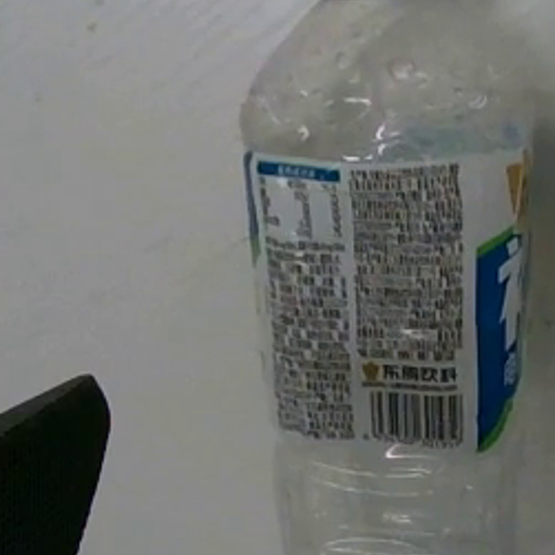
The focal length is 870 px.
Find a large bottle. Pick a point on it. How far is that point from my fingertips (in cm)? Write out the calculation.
Where the fingertips would meet: pixel (361, 399), depth ≈ 14.9 cm
Large bottle: pixel (385, 118), depth ≈ 18.3 cm
Ahead = object depth - fingertip depth = 18.3 - 14.9 = 3.4 cm
Right of the fingertips ≈ 0.4 cm
Down from the fingertips ≈ -5.5 cm
Distance = √(ahead² + right² + down²) = √(3.4² + 0.4² + (-5.5)²) = 6.5 cm
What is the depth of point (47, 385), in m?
0.301
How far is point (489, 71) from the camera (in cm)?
19.2
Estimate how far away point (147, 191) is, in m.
0.267
